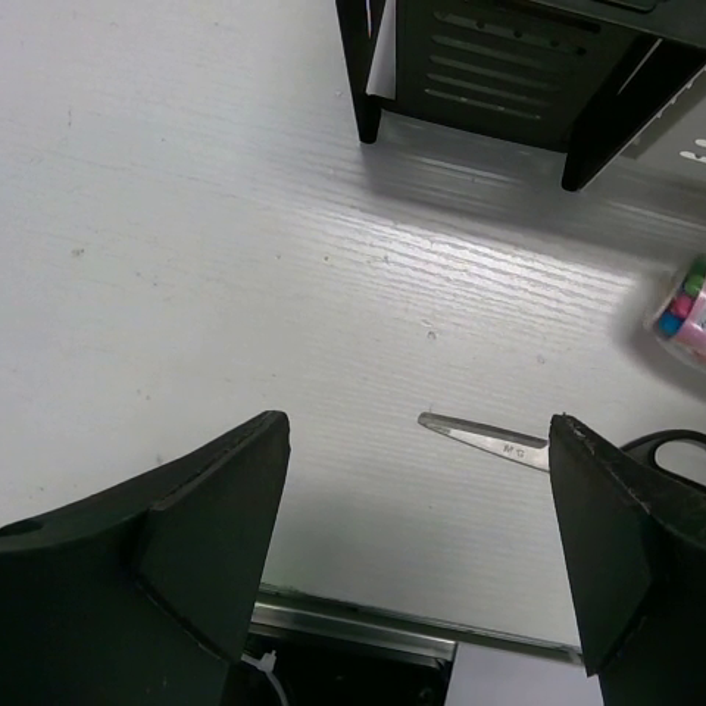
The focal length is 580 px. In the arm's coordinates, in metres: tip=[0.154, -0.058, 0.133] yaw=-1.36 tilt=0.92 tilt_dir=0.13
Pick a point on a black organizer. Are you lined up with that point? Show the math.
Black organizer: pixel (569, 77)
Going straight down, the gripper lands at: (398, 402)
Offset right in the image ≈ 0.056 m
Offset up in the image ≈ 0.117 m
Image right, in the arm's axes = (cos(yaw), sin(yaw)) = (cos(-1.36), sin(-1.36)) = (0.209, -0.978)
Image up, in the arm's axes = (-sin(yaw), cos(yaw)) = (0.978, 0.209)
Move = offset right × image right + offset up × image up = 0.056 × (0.209, -0.978) + 0.117 × (0.978, 0.209) = (0.126, -0.030) m
New position = tip + move = (0.154, -0.058) + (0.126, -0.030) = (0.280, -0.088) m
Length of the move = √(0.126² + (-0.030)²) = 0.130 m
Lined up (within 0.02 m)? 0.130 ≥ 0.02, so no
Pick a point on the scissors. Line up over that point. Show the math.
Scissors: pixel (516, 447)
Going straight down, the gripper lands at: (398, 402)
Offset right in the image ≈ 0.057 m
Offset up in the image ≈ -0.021 m
Image right, in the arm's axes = (cos(yaw), sin(yaw)) = (cos(-1.36), sin(-1.36)) = (0.209, -0.978)
Image up, in the arm's axes = (-sin(yaw), cos(yaw)) = (0.978, 0.209)
Move = offset right × image right + offset up × image up = 0.057 × (0.209, -0.978) + (-0.021) × (0.978, 0.209) = (-0.009, -0.060) m
New position = tip + move = (0.154, -0.058) + (-0.009, -0.060) = (0.145, -0.118) m
Length of the move = √((-0.009)² + (-0.060)²) = 0.061 m
Lined up before moving (within 0.02 m)? 0.061 ≥ 0.02, so no
